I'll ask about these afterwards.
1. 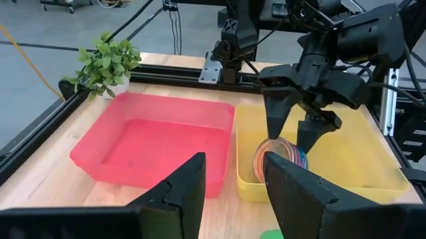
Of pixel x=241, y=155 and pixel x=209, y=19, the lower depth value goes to pixel x=241, y=155.
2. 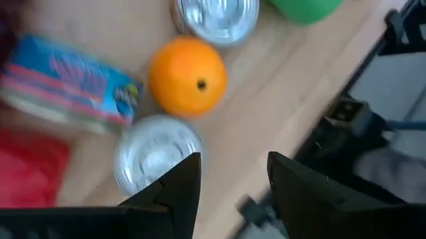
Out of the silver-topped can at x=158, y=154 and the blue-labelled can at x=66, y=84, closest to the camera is the blue-labelled can.
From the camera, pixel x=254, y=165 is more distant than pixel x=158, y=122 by 97 mm.
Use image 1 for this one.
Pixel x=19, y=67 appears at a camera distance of 2389 mm.
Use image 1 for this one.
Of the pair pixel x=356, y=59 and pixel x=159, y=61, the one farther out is pixel x=159, y=61.
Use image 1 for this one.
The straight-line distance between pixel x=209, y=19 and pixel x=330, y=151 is 3454 mm.
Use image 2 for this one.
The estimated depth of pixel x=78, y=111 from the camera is 133 mm.
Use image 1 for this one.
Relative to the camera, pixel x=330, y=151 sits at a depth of 439 mm.
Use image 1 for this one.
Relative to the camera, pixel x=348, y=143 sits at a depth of 446 mm.
